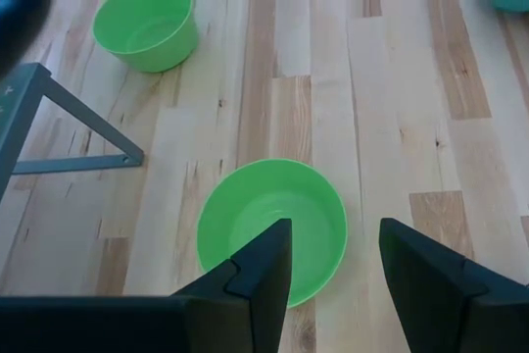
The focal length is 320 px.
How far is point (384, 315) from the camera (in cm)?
25.3
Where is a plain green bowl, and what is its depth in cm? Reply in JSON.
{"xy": [144, 28], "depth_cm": 41.2}
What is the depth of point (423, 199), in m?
0.29
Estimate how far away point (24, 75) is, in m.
0.21
